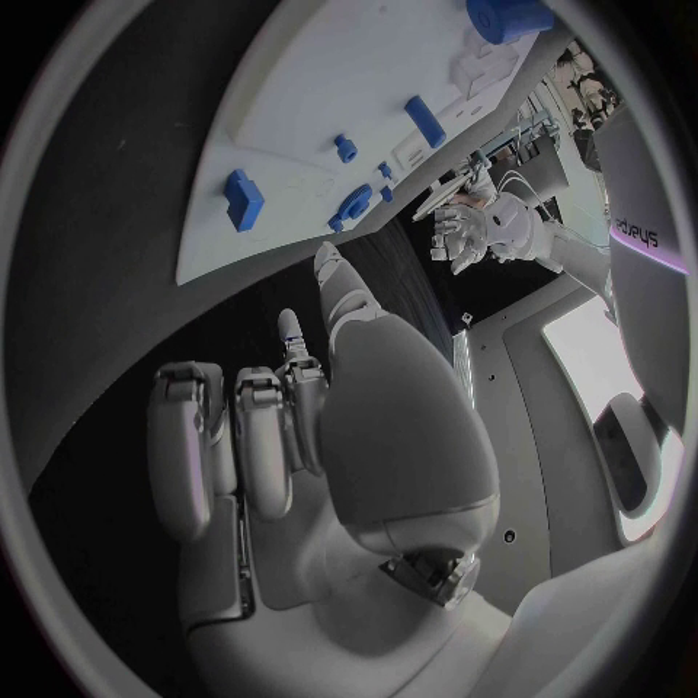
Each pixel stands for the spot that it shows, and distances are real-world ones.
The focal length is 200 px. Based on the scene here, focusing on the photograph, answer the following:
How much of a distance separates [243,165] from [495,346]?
3.014 m

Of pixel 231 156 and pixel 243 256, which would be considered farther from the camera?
pixel 243 256

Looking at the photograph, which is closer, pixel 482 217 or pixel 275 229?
pixel 275 229

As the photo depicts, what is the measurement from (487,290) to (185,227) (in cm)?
348.4

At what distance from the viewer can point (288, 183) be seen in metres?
0.137

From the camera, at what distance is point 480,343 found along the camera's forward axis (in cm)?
246.8

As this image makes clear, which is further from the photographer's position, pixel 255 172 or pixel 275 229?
pixel 275 229

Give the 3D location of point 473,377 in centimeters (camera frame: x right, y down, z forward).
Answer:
(165.9, 29.2, 217.1)

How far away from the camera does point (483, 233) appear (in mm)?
301

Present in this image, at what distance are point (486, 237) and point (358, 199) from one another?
0.265 meters

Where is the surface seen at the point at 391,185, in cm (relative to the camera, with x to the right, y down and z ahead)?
(9.4, -25.4, 32.4)

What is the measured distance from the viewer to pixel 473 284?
2.606 m

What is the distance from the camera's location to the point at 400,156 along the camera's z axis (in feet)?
0.678

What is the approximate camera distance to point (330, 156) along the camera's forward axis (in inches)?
5.29

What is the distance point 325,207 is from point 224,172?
0.546 ft

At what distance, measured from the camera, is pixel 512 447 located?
126.4 centimetres

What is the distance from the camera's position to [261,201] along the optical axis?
0.096 meters

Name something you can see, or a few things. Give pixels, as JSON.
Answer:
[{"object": "pale panel", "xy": [359, 87]}]
